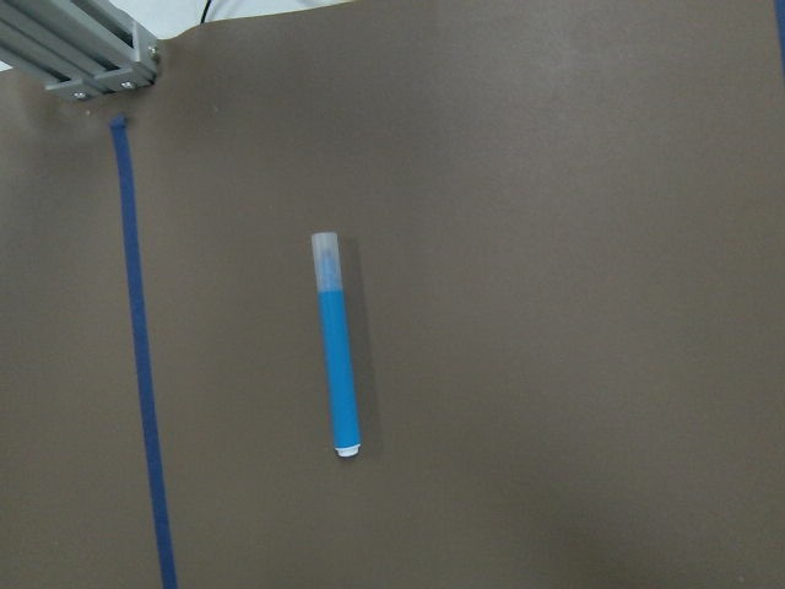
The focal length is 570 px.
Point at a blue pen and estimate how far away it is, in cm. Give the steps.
Pixel: (325, 242)
Edge pixels: (324, 232), (348, 455)
Span in the image = sqrt((348 - 324)**2 + (455 - 232)**2) = 224 px
True span ~ 13.2 cm
Distance from the camera = focal length * true span / span in the image = 570 * 13.2 / 224 = 33.6 cm
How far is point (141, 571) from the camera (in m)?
0.358
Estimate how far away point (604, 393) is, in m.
0.320
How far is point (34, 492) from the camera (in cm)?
37.1
